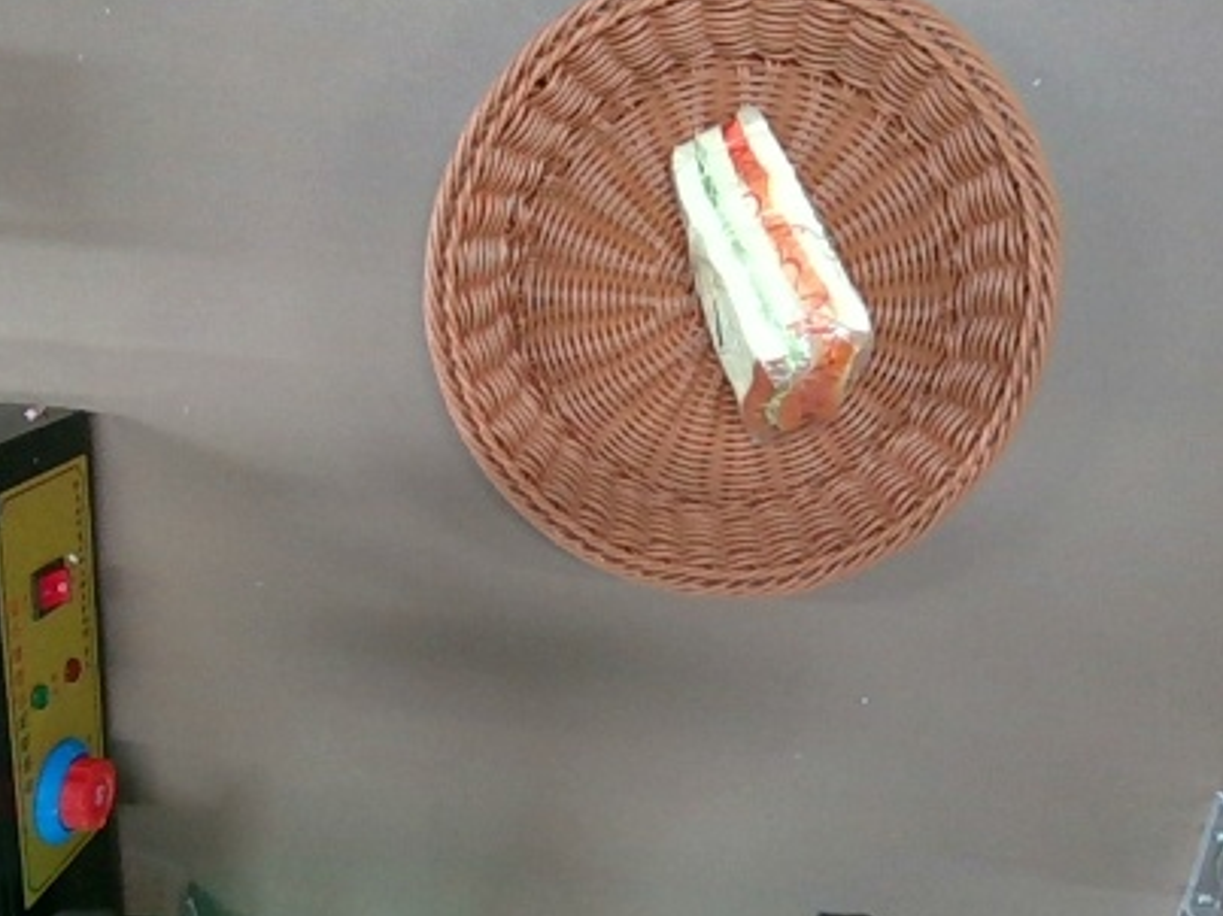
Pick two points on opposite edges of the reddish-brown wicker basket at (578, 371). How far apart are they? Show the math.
Actual size ≈ 28.9 cm
Opposite edges: (429, 272), (1057, 272)
Apparent size = 1057 - 429 = 628 px
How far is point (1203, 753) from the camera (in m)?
0.652
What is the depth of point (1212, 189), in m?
0.566
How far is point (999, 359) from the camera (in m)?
0.556
